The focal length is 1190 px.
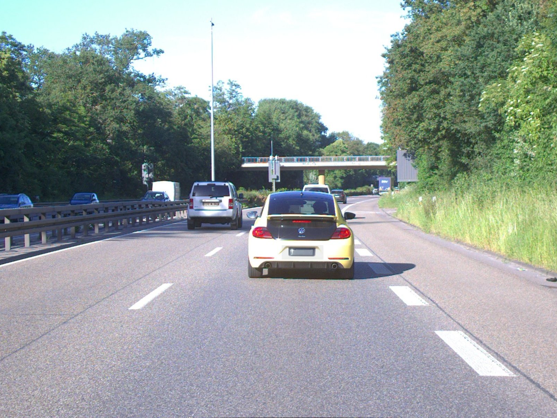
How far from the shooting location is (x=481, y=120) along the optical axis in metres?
53.1

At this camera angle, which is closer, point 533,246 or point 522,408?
point 522,408

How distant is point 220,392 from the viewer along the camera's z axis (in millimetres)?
8933

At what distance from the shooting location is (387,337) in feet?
40.4

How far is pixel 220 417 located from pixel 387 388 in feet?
5.80

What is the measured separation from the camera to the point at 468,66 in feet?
166

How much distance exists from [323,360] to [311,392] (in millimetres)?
1554

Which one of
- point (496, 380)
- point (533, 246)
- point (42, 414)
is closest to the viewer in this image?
point (42, 414)

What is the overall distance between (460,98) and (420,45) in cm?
322

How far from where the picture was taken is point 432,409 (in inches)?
327

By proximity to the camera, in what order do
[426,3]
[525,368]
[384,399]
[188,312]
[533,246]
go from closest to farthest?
[384,399]
[525,368]
[188,312]
[533,246]
[426,3]

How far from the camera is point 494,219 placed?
2982 centimetres

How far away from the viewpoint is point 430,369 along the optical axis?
10.1 metres

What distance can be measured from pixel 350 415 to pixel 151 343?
3.95m

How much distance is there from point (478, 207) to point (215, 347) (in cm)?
2345

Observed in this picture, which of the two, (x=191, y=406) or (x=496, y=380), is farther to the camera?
(x=496, y=380)

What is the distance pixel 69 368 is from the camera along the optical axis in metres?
10.1

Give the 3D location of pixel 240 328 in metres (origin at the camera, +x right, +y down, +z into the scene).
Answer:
(-0.41, 1.28, 12.85)

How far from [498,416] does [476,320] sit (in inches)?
236

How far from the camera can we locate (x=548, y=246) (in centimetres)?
2304

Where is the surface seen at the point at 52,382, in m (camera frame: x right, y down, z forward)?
(-1.77, 1.35, 9.35)

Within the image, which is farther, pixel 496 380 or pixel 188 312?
pixel 188 312

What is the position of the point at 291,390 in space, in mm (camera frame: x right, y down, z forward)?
(101, 1364, 9048)
